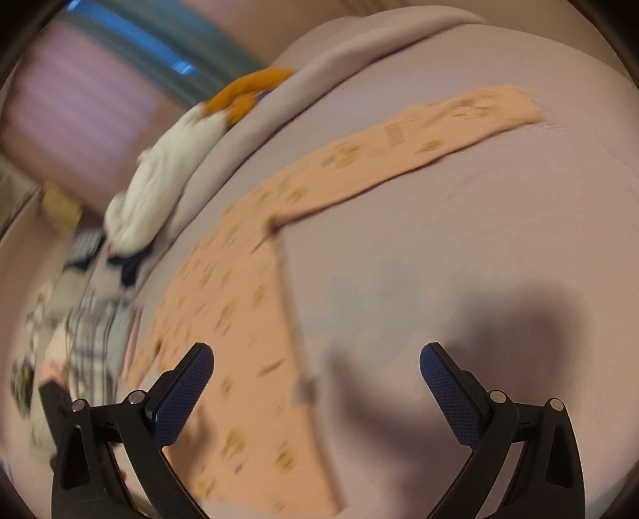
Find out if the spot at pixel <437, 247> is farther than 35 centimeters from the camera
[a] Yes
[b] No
b
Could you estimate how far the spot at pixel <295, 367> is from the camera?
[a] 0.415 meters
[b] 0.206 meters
b
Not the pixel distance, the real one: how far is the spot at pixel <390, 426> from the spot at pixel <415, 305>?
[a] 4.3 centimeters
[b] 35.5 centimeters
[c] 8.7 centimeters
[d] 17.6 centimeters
c
